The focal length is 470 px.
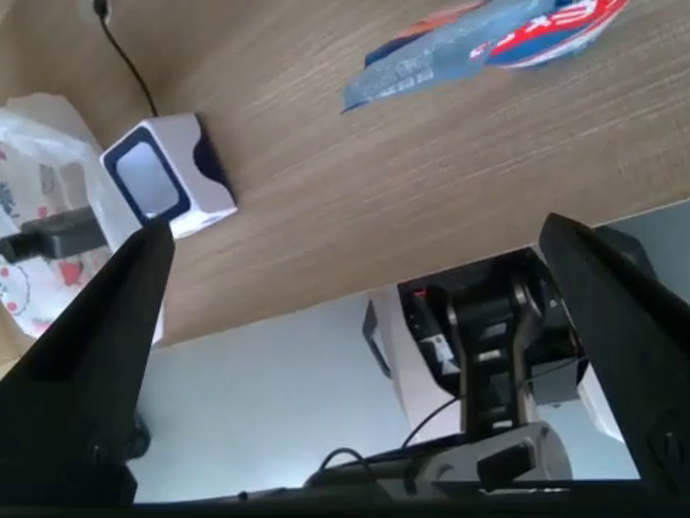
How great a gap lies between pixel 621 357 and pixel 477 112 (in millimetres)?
297

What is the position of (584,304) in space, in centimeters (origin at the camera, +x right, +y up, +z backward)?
(5.4, -1.0, -10.8)

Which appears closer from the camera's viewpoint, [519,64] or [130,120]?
[519,64]

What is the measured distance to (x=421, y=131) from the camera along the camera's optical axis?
1.251 ft

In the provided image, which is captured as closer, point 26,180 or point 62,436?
point 62,436

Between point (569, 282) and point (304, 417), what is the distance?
161.2cm

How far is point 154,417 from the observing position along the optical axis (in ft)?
6.78

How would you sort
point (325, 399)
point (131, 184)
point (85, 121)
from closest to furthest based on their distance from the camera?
point (131, 184)
point (85, 121)
point (325, 399)

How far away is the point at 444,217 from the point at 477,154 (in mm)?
57

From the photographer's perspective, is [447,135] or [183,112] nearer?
[447,135]

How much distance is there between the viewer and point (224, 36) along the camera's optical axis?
0.44 metres

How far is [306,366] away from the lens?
5.069ft

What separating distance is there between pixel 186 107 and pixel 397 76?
34.2 cm

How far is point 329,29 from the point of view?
15.29 inches

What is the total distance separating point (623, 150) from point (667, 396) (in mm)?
295

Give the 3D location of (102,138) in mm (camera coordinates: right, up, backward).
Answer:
(-296, 147, -556)

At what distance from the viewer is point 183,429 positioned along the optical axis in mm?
1980

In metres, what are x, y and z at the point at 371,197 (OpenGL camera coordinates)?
(0.023, 0.054, -0.418)

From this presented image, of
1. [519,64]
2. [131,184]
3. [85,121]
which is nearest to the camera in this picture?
[519,64]

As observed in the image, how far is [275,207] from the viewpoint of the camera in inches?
18.45

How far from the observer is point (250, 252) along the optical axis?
50.1 centimetres

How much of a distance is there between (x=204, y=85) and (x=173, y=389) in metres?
1.74

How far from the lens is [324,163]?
0.43 metres
